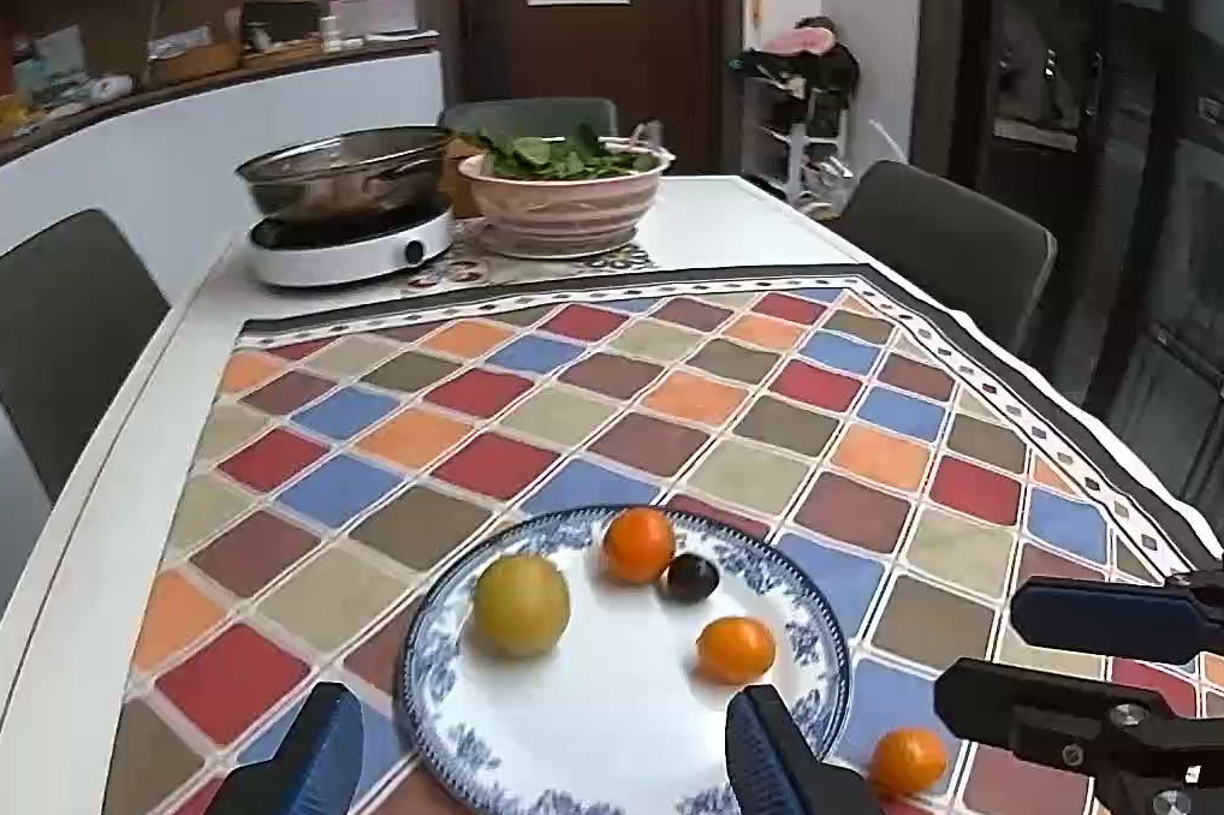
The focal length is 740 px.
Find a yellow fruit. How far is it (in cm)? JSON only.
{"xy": [522, 602], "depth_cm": 33.9}
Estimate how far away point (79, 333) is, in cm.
75.9
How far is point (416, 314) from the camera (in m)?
0.71
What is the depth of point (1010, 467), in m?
0.47
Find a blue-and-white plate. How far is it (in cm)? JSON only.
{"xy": [588, 748], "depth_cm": 31.5}
